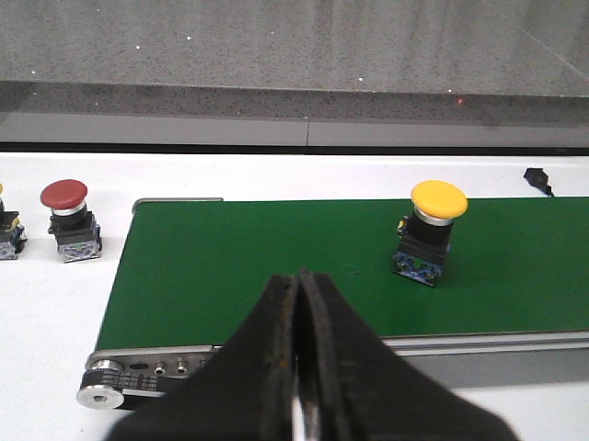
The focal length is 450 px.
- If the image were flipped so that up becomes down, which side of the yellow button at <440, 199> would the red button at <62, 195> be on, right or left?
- Left.
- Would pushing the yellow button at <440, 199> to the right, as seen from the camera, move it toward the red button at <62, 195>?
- No.
